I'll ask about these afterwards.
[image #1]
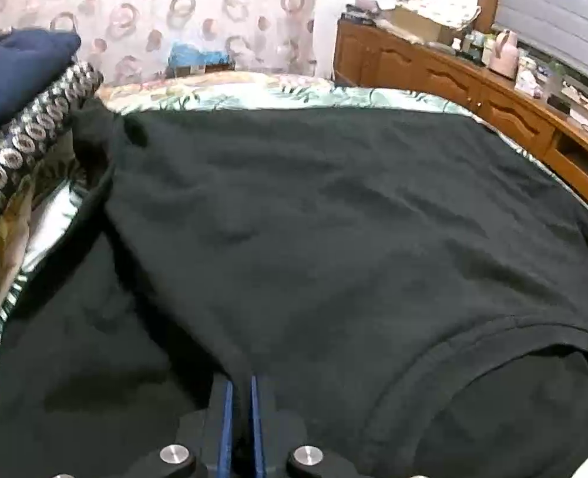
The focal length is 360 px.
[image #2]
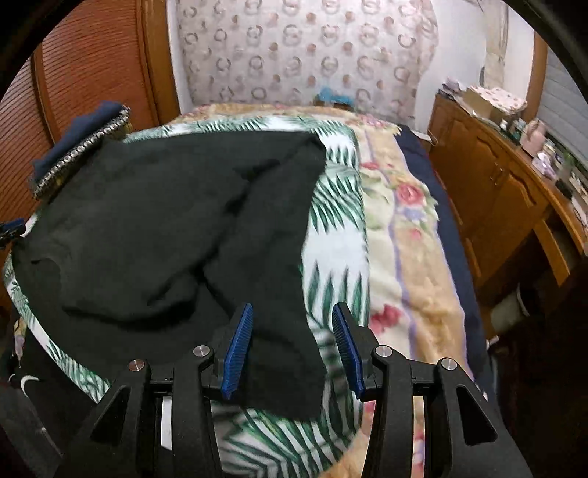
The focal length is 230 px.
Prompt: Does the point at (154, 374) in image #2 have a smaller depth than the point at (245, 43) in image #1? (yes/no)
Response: Yes

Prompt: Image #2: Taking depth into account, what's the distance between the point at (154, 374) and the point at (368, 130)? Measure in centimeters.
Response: 131.5 centimeters

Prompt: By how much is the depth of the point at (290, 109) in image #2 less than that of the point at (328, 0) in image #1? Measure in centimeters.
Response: 65.6 centimeters

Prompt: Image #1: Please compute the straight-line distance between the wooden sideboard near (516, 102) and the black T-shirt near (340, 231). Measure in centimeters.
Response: 143.9 centimeters

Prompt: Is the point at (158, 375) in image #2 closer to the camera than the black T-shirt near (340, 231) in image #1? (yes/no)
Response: Yes

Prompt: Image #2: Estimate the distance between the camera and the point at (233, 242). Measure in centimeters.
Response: 20.4 centimeters

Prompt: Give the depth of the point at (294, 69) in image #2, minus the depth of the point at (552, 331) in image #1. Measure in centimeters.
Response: 137.5 centimeters

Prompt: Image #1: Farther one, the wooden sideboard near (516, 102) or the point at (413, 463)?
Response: The wooden sideboard near (516, 102)

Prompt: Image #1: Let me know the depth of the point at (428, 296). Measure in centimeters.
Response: 16.3 centimeters

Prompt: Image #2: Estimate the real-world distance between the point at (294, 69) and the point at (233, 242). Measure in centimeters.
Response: 204.0 centimeters

